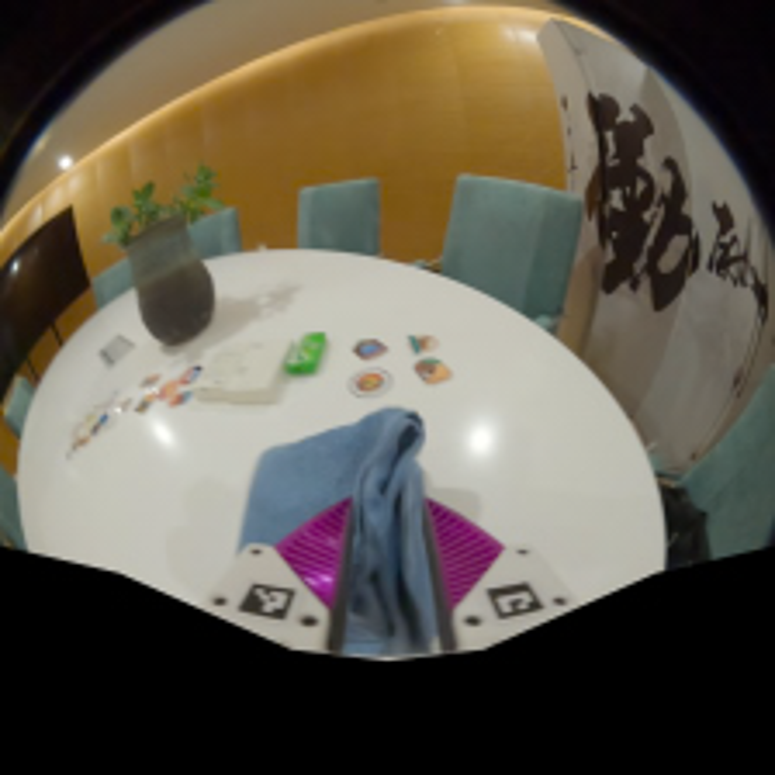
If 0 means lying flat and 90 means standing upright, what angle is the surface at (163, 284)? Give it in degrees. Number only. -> 76
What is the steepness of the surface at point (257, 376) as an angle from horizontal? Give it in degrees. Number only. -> 1
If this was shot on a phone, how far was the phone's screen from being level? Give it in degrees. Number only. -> 49
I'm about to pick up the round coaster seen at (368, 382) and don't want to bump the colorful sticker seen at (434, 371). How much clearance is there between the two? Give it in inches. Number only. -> 1.6
